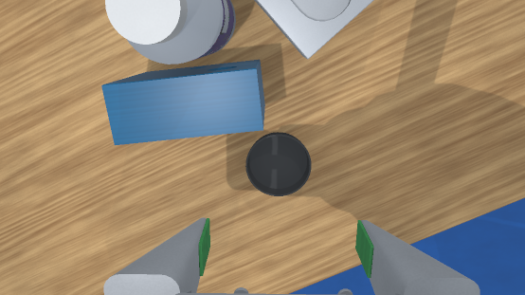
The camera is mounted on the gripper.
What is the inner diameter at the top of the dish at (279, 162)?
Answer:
roughly 5 cm
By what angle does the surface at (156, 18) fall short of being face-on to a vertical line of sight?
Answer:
roughly 0°
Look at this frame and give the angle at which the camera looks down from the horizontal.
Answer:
roughly 73°
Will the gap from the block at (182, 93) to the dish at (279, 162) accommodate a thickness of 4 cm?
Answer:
no
